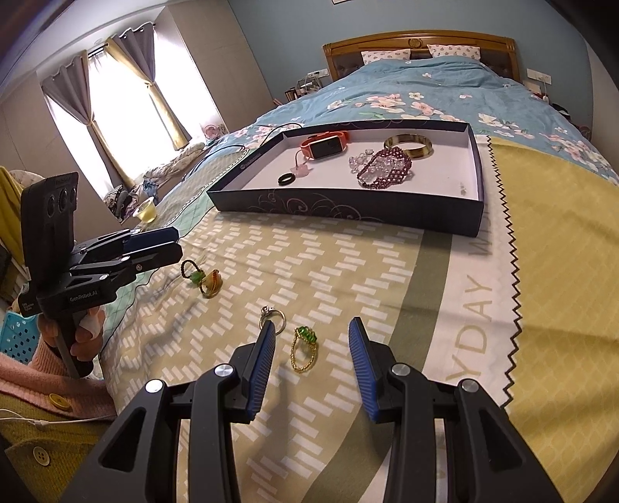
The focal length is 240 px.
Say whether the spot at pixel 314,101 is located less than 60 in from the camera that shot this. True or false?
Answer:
True.
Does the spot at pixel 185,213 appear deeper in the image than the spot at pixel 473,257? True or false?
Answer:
True.
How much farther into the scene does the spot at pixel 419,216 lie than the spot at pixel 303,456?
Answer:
2.7 in.
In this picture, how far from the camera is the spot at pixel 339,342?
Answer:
5.2 in.
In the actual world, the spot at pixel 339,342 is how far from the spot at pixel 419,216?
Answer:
4.2 in.
